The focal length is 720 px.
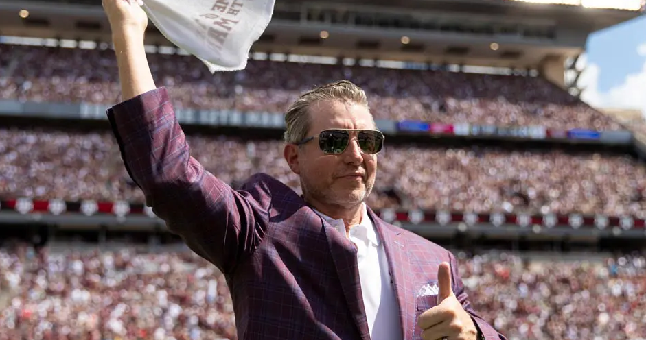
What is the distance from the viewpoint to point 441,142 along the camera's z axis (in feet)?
127

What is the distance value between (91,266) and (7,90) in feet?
53.2

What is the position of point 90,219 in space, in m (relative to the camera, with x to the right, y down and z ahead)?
(-9.12, 1.95, 27.88)

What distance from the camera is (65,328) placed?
16380 mm

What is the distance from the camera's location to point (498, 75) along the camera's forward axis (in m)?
43.9

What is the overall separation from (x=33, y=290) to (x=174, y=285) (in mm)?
3804

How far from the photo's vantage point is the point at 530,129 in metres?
38.6

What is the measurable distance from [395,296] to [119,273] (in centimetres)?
2086

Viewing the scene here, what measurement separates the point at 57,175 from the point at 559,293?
19820 millimetres

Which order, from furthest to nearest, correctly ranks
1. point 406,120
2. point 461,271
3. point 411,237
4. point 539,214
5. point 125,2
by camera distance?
point 406,120 > point 539,214 > point 461,271 > point 411,237 > point 125,2

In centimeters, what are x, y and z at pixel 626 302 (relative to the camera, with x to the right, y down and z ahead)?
(978, 428, 2328)

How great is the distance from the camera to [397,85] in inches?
1600

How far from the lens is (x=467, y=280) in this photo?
23377 millimetres

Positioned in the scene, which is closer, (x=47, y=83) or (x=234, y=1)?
(x=234, y=1)

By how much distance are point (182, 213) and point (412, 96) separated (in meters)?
38.6

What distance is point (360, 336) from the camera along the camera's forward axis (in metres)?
1.95

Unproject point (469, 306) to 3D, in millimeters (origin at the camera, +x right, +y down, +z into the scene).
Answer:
(468, 438, 2300)

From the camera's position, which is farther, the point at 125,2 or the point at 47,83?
the point at 47,83

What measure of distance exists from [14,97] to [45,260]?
14.0 metres

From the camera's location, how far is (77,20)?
37749 mm

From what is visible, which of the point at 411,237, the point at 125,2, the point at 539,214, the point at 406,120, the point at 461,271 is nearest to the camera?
the point at 125,2

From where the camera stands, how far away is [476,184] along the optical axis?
3306 centimetres

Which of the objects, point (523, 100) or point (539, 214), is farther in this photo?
point (523, 100)
